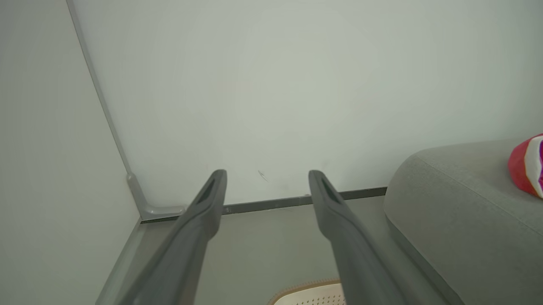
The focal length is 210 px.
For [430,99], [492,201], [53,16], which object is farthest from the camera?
[430,99]

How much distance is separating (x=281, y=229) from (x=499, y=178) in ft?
2.15

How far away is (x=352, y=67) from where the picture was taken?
2.346 ft

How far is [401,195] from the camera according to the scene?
2.059 feet

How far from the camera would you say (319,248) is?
0.74 m

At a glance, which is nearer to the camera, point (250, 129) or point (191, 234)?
point (191, 234)

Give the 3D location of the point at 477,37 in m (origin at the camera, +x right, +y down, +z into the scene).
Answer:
(0.754, -0.453, 0.701)

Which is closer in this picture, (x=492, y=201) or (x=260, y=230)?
(x=492, y=201)

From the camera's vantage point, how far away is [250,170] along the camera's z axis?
847mm

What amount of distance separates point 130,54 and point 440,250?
1031mm

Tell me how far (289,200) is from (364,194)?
1.189 feet

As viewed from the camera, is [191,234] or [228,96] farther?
[228,96]

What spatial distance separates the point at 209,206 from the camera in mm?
81

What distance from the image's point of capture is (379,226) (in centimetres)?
81.6

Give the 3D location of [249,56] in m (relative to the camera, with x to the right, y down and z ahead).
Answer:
(-0.070, -0.341, 0.668)

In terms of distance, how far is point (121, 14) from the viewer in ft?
1.90

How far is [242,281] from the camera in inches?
25.02

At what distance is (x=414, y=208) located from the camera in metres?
0.58

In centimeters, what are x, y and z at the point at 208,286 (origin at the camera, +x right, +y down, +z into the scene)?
(-19.1, 38.4, 62.1)

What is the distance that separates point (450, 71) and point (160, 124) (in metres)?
1.09

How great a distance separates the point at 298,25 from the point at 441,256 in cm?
76.3

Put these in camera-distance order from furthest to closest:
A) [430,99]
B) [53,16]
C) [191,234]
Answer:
1. [430,99]
2. [53,16]
3. [191,234]

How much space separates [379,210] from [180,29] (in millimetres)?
1014
